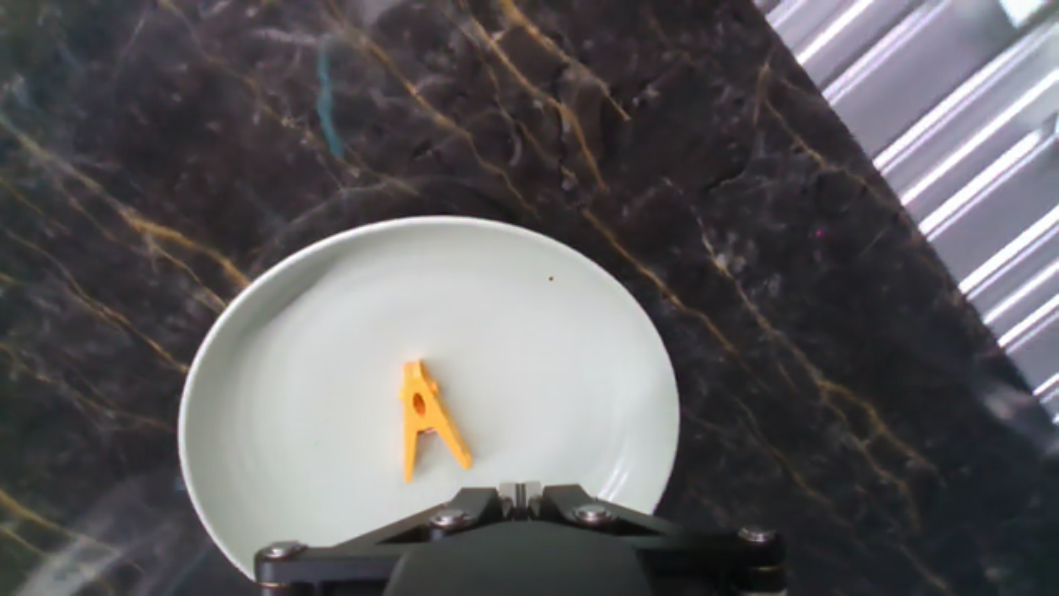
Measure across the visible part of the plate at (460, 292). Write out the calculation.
Actual span ≈ 18.6 cm
Edges: (179, 421), (661, 343)
Span in the image = √((661 − 179)² + (421 − 343)²) = 488 px
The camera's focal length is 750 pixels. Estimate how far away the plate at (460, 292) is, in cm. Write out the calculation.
Distance = focal length × actual span ÷ span in the image = 750 × 18.6 ÷ 488 = 28.6 cm
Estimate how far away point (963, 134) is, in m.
0.310
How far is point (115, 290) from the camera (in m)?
0.289
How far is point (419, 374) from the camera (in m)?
0.307
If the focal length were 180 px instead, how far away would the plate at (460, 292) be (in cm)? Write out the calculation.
Distance = focal length × actual span ÷ span in the image = 180 × 18.6 ÷ 488 = 6.9 cm
